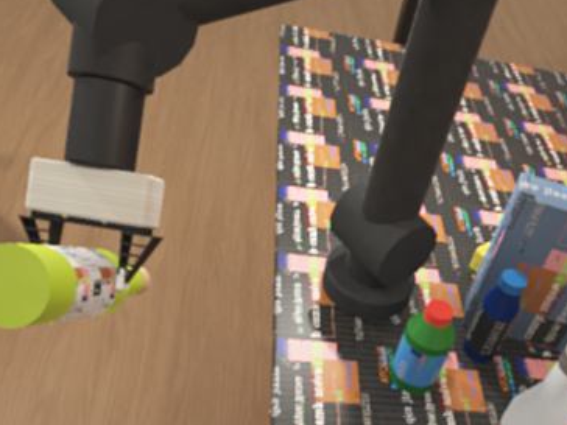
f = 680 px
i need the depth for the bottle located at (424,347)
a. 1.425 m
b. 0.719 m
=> b. 0.719 m
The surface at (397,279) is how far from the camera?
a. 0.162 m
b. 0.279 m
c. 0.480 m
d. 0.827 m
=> d. 0.827 m
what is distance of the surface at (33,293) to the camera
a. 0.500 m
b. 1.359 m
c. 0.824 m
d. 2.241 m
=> a. 0.500 m
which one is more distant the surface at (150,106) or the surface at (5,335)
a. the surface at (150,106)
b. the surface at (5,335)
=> a. the surface at (150,106)
